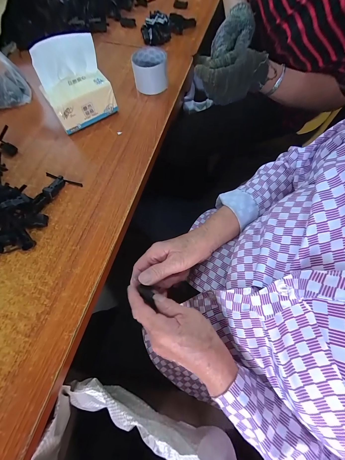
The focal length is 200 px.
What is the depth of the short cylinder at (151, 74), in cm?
49.4
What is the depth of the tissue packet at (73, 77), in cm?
41.6
